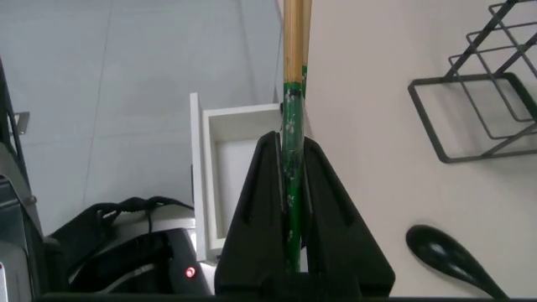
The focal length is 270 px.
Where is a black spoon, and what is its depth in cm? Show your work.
Position in the image: (450, 257)
Endpoints: (451, 276), (466, 249)
Size in the image = √((466 − 451)² + (276 − 249)²) = 31 px
True size ≈ 3.1 cm
Distance from the camera = focal length × true size ÷ size in the image = 270 × 3.1 ÷ 31 = 27.0 cm
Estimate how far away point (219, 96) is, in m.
1.244
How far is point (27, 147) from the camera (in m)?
1.158
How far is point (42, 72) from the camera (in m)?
1.332
